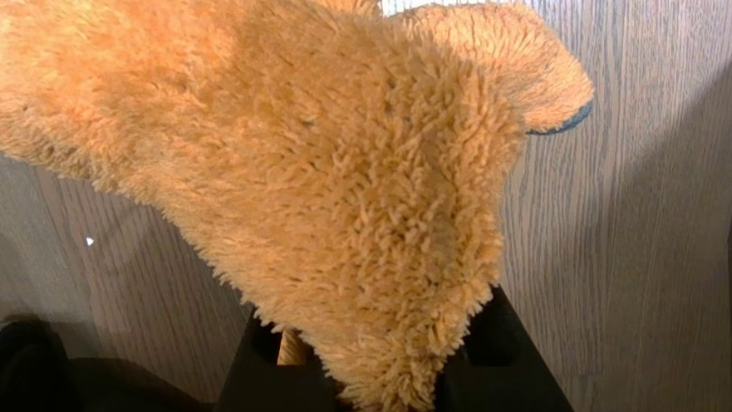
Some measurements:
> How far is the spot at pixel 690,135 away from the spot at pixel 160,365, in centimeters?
51.6 cm
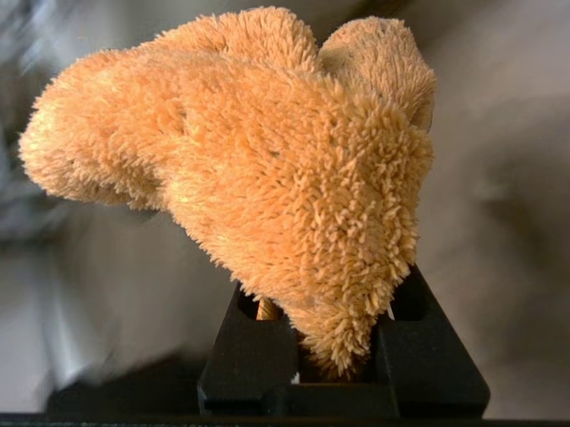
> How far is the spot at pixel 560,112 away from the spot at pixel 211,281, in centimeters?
41.0 cm
